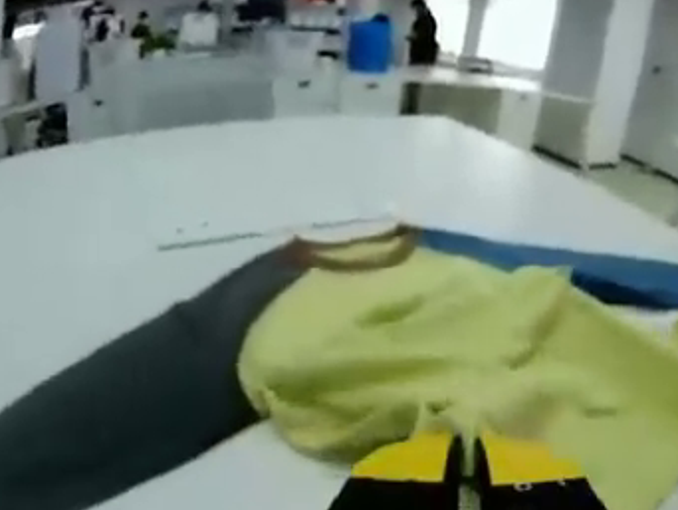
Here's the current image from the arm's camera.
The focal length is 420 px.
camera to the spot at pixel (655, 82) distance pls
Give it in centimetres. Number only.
327.7
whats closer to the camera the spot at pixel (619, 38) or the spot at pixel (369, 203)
spot at pixel (369, 203)
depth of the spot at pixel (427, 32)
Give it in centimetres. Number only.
395.0
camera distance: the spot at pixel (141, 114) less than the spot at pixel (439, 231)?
no
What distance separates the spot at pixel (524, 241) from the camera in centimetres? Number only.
45.8
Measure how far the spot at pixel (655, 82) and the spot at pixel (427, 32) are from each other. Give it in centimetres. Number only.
256.7
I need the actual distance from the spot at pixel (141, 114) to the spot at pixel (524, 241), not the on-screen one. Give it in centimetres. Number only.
99.3
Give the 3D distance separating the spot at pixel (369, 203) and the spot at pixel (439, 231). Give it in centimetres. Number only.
11.4
